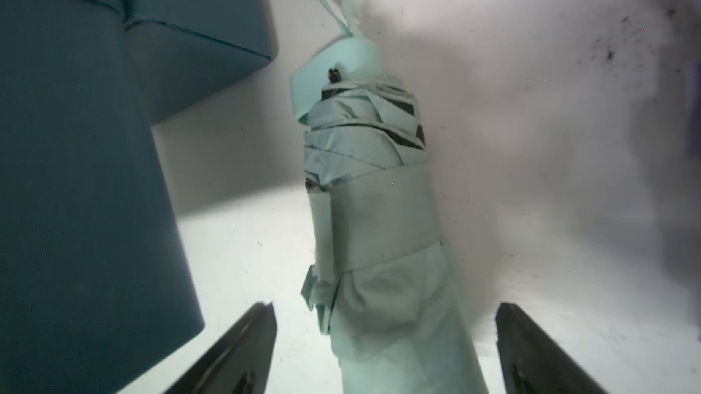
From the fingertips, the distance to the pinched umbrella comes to 1 centimetre.
